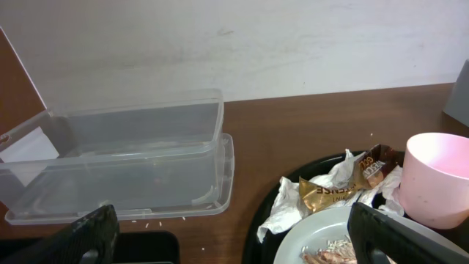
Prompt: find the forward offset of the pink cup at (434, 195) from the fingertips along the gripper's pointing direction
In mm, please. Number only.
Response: 117

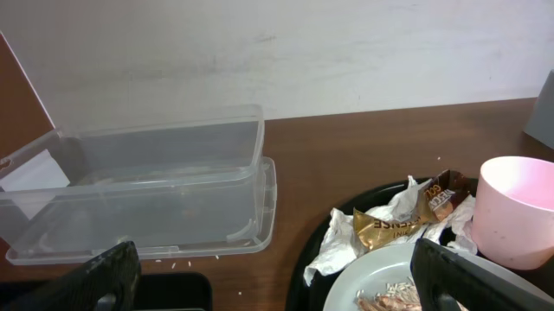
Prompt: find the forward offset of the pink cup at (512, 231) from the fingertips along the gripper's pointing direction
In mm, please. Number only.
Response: 117

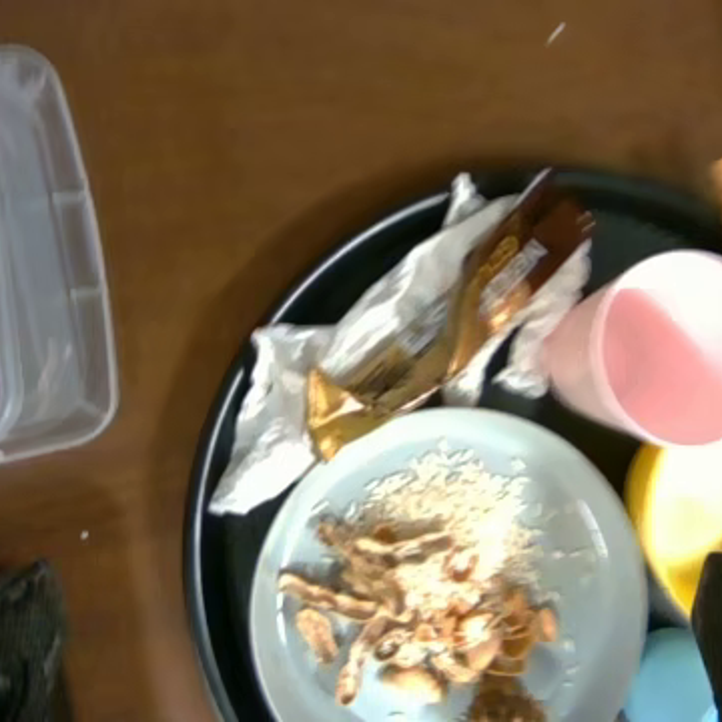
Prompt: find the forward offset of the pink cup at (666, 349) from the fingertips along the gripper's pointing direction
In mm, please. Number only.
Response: 200

